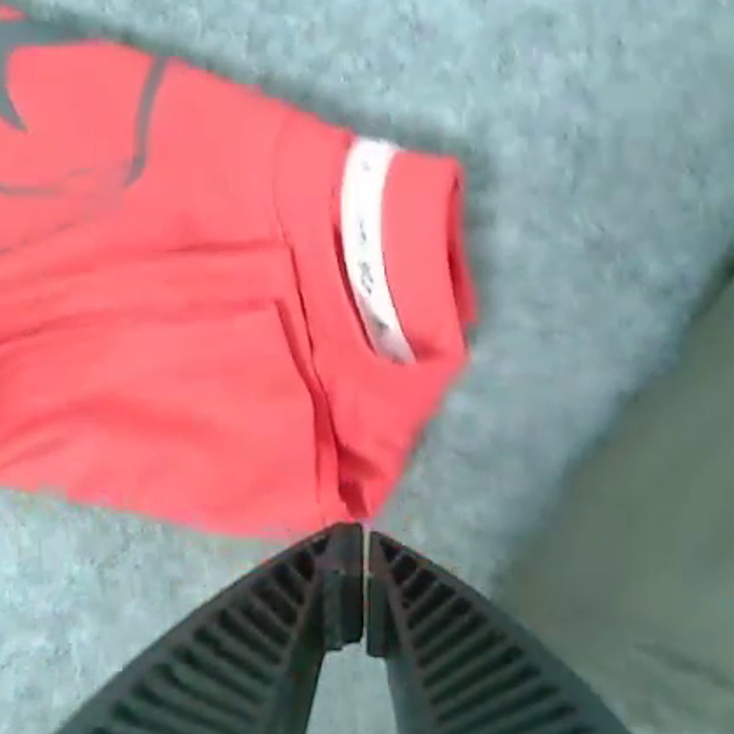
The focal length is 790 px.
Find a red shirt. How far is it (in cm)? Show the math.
Location: (100, 313)
Edge pixels: (111, 504), (173, 61)
Apparent size = sqrt((173 - 111)**2 + (504 - 61)**2) = 447 px
Real size ~ 12.8 cm
Distance = focal length * real size / apparent size = 790 * 12.8 / 447 = 22.6 cm
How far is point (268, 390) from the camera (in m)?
0.225
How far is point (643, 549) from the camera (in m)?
0.248
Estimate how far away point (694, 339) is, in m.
0.240
